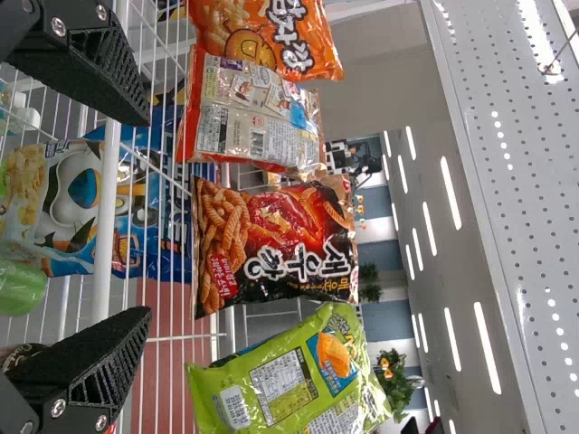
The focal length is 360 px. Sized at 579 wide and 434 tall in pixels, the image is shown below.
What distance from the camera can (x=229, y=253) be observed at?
1.328 ft

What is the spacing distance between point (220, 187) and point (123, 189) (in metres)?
0.15

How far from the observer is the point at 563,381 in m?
0.36

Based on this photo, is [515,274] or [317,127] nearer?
[515,274]

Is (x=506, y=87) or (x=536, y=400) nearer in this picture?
(x=536, y=400)

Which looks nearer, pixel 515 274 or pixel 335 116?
pixel 515 274

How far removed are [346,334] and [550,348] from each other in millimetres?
217

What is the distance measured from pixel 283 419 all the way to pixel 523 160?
1.357 ft

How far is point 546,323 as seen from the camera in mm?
383

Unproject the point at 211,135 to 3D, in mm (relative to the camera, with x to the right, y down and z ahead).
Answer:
(-101, -98, 436)

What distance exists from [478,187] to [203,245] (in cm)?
34.5

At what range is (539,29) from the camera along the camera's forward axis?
50.4 cm

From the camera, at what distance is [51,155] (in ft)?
1.58

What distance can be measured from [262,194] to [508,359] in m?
0.33

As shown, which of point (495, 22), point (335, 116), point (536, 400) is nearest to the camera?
point (536, 400)

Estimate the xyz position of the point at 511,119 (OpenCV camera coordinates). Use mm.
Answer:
(286, -125, 463)

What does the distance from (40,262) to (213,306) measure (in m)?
0.25

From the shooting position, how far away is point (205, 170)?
1.713 feet

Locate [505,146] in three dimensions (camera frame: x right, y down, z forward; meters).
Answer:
(0.271, -0.087, 0.453)

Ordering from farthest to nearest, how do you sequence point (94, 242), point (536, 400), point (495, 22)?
point (495, 22), point (94, 242), point (536, 400)

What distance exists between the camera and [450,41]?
1.735ft

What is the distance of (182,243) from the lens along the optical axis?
0.47 m

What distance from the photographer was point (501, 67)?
1.627 feet
